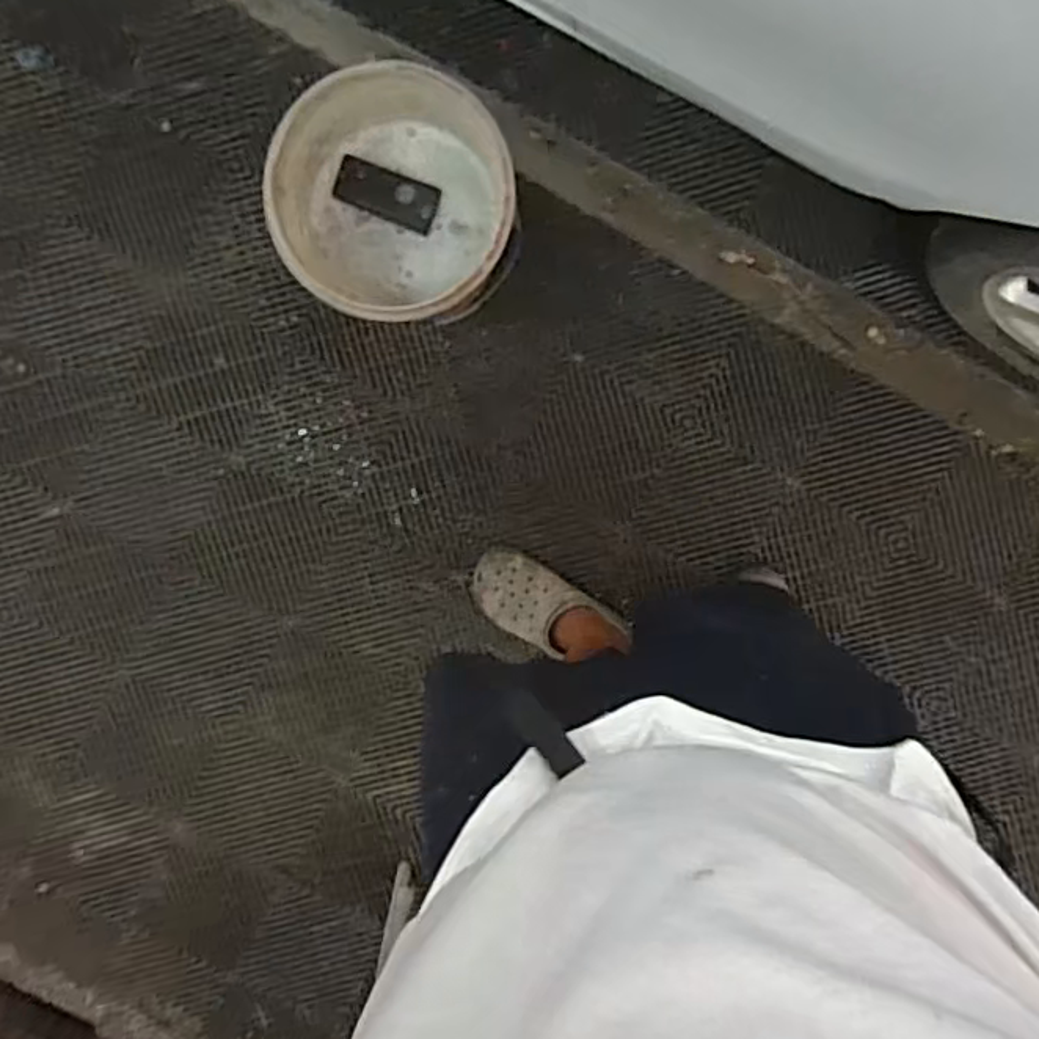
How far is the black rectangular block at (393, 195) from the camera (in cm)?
122.6
